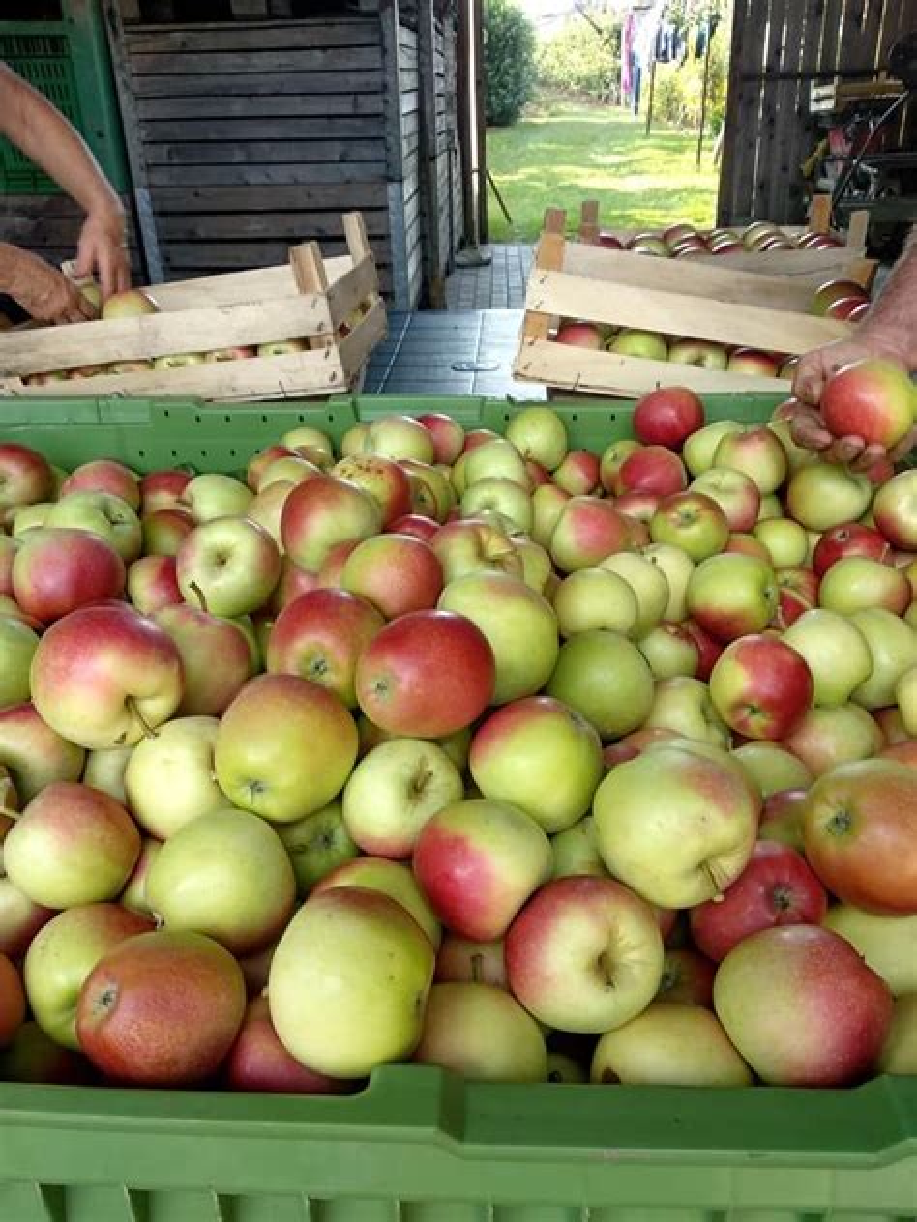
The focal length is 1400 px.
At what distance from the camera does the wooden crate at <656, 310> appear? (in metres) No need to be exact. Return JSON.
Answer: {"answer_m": 2.04}
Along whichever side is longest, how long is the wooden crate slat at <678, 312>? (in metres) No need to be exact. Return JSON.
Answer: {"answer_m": 0.47}
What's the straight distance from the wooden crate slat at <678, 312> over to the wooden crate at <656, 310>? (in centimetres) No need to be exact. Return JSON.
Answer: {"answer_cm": 3}
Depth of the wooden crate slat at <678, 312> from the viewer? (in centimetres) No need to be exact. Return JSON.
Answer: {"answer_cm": 204}
